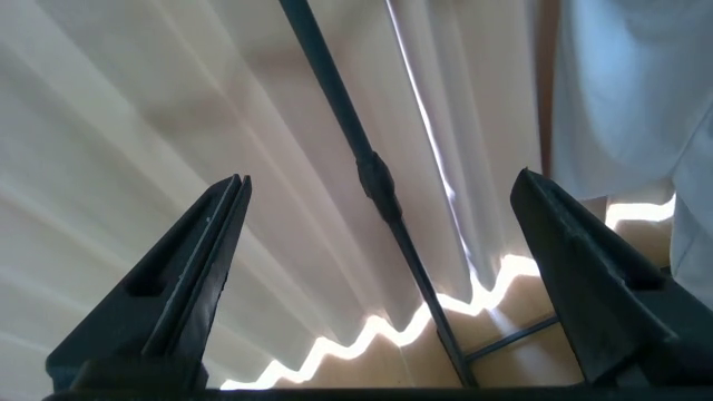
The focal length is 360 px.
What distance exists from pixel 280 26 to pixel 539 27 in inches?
16.33

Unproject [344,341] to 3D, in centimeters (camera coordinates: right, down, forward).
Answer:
(-3.0, 45.1, 115.6)

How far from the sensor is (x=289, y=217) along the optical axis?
0.775 m

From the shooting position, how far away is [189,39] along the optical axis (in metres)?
0.515

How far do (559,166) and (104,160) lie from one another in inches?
34.55

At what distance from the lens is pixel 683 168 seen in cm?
50.6

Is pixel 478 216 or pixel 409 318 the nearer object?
pixel 478 216

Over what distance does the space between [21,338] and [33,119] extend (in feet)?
1.835

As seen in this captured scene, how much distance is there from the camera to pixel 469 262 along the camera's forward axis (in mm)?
1040

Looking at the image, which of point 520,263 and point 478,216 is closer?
point 478,216

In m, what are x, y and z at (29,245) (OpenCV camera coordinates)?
(-0.573, 0.080, 0.633)

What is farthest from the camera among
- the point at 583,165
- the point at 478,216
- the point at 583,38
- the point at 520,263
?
the point at 520,263

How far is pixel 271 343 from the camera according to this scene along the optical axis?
1.046 m

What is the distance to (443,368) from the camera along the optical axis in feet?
3.416

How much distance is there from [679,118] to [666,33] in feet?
0.367

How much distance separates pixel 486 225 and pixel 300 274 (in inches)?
19.22

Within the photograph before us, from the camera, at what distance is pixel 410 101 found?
61.6 centimetres

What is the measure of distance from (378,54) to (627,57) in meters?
0.353

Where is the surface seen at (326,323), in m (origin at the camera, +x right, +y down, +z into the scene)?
(-0.080, 0.363, 1.067)

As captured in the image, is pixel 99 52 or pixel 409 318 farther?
pixel 409 318

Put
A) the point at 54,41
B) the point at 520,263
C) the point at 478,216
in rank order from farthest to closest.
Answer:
the point at 520,263 > the point at 478,216 > the point at 54,41

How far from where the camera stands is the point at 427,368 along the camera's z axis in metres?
1.059

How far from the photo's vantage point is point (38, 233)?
616mm
